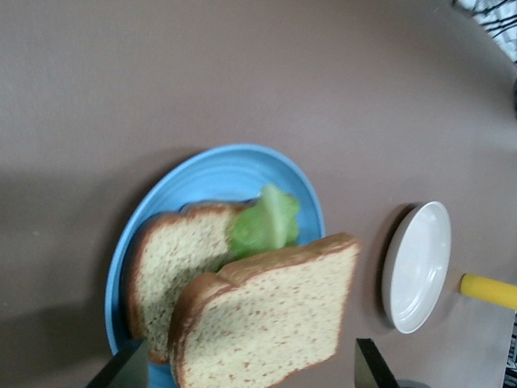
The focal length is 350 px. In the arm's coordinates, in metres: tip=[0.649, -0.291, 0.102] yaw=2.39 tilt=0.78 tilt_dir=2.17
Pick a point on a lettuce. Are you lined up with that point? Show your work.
Lettuce: at (266, 227)
Where the gripper would land if lowered straight down: (190, 305)
Offset right in the picture ≈ 0.065 m
Offset up in the picture ≈ 0.032 m
Picture right, in the arm's axes = (cos(yaw), sin(yaw)) = (cos(2.39), sin(2.39)) = (-0.731, 0.683)
Picture up, in the arm's axes = (-sin(yaw), cos(yaw)) = (-0.683, -0.731)
Move = offset right * picture right + offset up * picture up = 0.065 * (-0.731, 0.683) + 0.032 * (-0.683, -0.731) = (-0.069, 0.021) m
Goal = tip + move = (0.649, -0.291) + (-0.069, 0.021) = (0.580, -0.270) m
Distance to move = sqrt((-0.069)^2 + 0.021^2) = 0.072 m
Lined up (within 0.02 m)? 0.072 >= 0.02, so no
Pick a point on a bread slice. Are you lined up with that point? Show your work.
Bread slice: at (252, 323)
Where the gripper would land if lowered straight down: (190, 305)
Offset right in the picture ≈ 0.041 m
Offset up in the picture ≈ -0.026 m
Picture right, in the arm's axes = (cos(yaw), sin(yaw)) = (cos(2.39), sin(2.39)) = (-0.731, 0.683)
Picture up, in the arm's axes = (-sin(yaw), cos(yaw)) = (-0.683, -0.731)
Move = offset right * picture right + offset up * picture up = 0.041 * (-0.731, 0.683) + (-0.026) * (-0.683, -0.731) = (-0.012, 0.047) m
Goal = tip + move = (0.649, -0.291) + (-0.012, 0.047) = (0.637, -0.244) m
Distance to move = sqrt((-0.012)^2 + 0.047^2) = 0.049 m
Lined up (within 0.02 m)? 0.049 >= 0.02, so no
